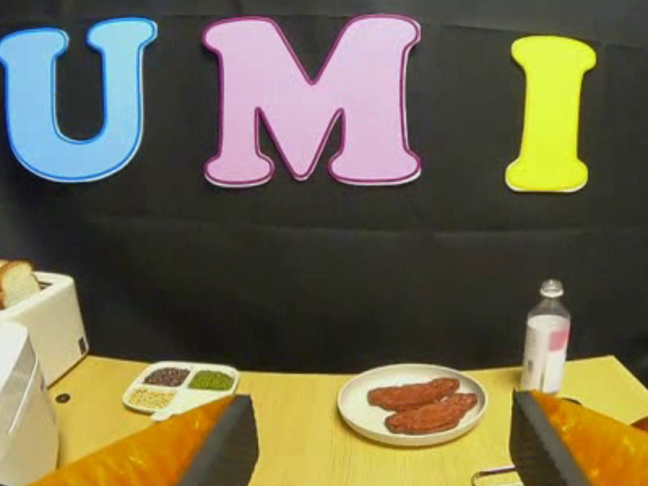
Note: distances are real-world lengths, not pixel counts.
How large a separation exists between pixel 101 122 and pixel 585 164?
0.859 metres

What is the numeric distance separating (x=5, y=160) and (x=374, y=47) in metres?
0.699

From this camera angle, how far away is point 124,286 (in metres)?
0.890

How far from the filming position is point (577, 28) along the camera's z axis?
2.622 ft

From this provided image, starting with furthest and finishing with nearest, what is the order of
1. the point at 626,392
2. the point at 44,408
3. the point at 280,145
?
the point at 280,145
the point at 626,392
the point at 44,408

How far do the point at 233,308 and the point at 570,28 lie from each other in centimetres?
83.4

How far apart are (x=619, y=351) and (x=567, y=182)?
0.436m

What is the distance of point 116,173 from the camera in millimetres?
837

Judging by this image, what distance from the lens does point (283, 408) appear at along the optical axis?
71.6 centimetres

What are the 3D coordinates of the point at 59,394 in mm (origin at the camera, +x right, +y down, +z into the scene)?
(-410, 276, 705)

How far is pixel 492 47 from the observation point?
2.635 feet

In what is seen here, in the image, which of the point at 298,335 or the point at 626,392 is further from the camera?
the point at 298,335

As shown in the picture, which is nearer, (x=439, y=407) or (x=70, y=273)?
(x=439, y=407)

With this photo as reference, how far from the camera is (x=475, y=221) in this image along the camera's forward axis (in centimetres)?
86.7

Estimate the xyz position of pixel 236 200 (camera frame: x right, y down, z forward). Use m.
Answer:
(-0.145, -0.076, 0.851)

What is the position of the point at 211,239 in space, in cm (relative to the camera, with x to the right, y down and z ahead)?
(-18.8, -0.3, 86.6)

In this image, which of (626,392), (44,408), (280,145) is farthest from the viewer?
(280,145)

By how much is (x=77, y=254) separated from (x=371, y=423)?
1.962 ft

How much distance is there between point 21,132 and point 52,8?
25.1 centimetres

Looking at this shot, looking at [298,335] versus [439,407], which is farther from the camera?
[298,335]

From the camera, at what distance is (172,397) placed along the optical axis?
712 mm

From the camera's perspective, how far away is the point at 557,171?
85.4 centimetres

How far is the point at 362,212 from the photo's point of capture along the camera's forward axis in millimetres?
858
